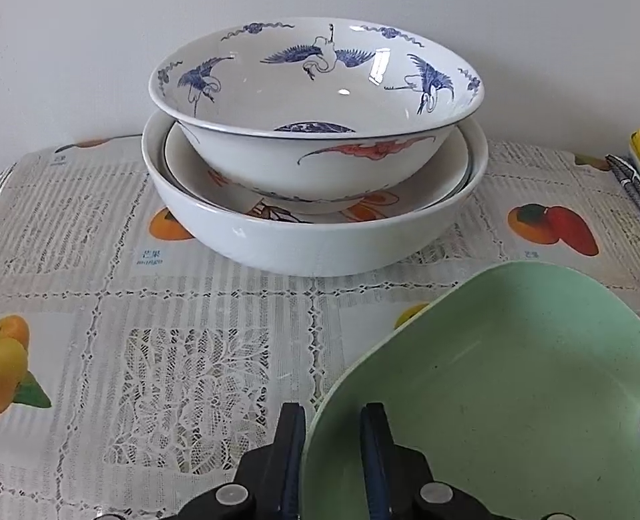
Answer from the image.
What's the camera's distance to the blue-crane bowl at x=317, y=107, in cm? Just the number.
28.1

What's the straight distance from the blue-crane bowl at x=317, y=107 over to the spot at pixel x=578, y=303, in cm? Just the number.
21.5

depth of the pale green plate at x=512, y=414
[cm] Just the number.
13.1

Compute the depth of the large white bowl at x=317, y=241 in camera coordinates. [cm] Just the number.
17.0

